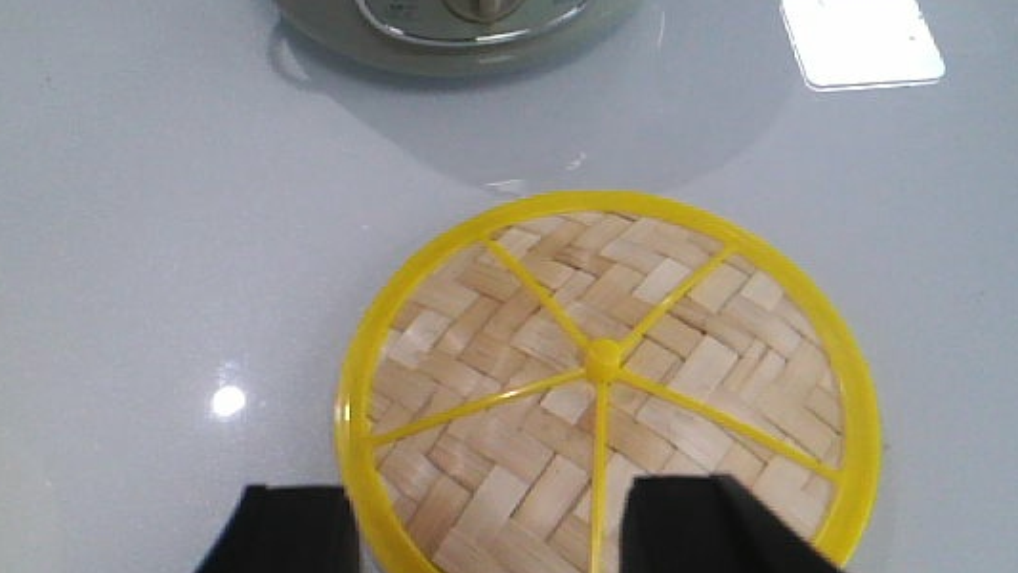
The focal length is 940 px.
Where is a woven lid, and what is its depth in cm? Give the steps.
Pixel: (575, 344)
Edges: (374, 553), (820, 294)
Span in pixels = √((820 − 374)² + (553 − 294)²) = 516 px
Actual span ≈ 22.0 cm
Depth = focal length × actual span / span in pixels = 940 × 22.0 / 516 = 40.1 cm
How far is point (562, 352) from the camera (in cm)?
38.1
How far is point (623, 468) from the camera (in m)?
0.355
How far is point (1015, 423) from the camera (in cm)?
40.0
